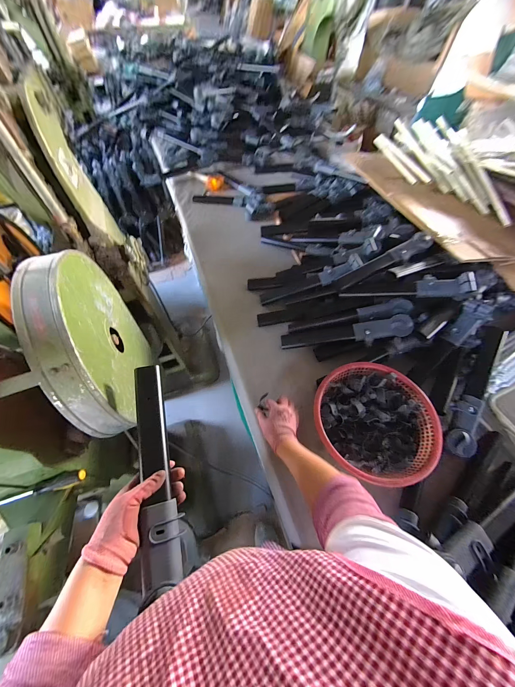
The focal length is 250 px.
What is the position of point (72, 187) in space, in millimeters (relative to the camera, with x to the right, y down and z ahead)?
(-503, -424, 679)

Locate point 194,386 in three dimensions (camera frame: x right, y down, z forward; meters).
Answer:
(-0.390, 0.264, 1.537)

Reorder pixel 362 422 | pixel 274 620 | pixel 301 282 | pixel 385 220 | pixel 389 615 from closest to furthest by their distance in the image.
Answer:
pixel 389 615 → pixel 274 620 → pixel 362 422 → pixel 301 282 → pixel 385 220

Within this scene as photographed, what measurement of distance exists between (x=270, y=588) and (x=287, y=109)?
2289 mm

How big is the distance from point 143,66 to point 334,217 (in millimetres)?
1864

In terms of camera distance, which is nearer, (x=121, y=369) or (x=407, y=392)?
(x=121, y=369)

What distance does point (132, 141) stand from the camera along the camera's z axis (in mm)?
1958

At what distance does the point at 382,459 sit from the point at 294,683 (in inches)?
22.39

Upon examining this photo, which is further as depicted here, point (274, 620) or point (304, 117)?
point (304, 117)

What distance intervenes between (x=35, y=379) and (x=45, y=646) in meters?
0.330

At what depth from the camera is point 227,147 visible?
167.9 centimetres

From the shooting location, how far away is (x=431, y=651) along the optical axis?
6.16 inches

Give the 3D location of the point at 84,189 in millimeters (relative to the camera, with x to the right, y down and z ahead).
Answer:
(-528, -470, 763)

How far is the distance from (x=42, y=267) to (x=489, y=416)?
3.849 ft

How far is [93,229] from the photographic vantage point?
739 millimetres

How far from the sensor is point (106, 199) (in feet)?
6.313

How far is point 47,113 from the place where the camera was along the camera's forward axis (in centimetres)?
66.7

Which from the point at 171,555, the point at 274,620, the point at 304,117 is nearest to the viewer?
the point at 274,620

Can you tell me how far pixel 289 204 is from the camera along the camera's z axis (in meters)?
1.310

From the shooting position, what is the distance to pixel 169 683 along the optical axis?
0.191 metres

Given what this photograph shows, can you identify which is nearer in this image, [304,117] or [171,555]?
[171,555]

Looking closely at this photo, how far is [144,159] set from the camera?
6.205 ft

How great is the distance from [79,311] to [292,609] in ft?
1.737
